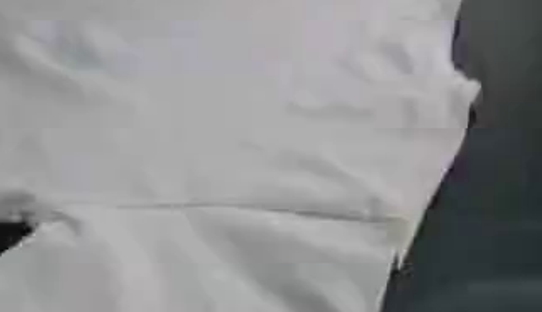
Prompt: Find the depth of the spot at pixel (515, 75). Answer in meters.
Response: 0.396 meters.

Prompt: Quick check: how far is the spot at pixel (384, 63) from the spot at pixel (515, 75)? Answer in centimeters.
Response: 9.8 centimeters.

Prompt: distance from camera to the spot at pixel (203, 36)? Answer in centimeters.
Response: 47.7 centimeters.

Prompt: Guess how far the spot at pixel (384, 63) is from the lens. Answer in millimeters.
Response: 417 millimeters.

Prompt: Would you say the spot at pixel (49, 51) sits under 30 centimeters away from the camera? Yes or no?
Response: No.

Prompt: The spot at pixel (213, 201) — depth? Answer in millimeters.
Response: 308 millimeters.

